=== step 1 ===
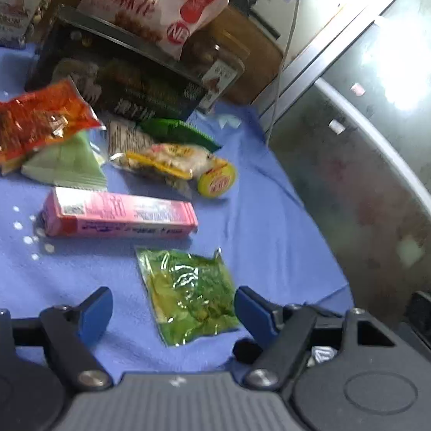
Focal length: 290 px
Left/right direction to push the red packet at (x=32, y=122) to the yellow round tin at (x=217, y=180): right.
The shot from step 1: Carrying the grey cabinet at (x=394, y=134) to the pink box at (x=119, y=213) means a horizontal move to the left in the frame.
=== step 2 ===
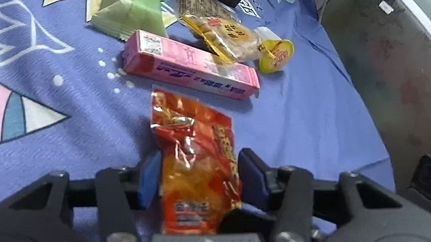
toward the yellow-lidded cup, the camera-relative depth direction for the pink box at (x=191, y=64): farther
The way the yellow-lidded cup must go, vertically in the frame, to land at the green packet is up.
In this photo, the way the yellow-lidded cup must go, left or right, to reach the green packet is left.
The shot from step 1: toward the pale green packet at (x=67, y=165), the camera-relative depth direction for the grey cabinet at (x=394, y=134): closer
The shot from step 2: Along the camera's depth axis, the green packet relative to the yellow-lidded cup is closer.
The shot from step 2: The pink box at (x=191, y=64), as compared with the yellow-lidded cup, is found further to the left in the image.
